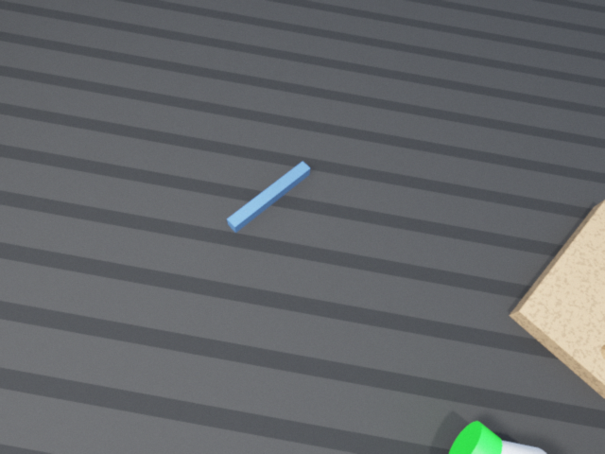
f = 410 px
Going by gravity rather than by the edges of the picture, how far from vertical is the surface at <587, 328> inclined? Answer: 90°
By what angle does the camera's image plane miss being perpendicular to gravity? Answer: 26°
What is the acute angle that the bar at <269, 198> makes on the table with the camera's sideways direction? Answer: 44°
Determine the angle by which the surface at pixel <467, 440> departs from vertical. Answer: 0°
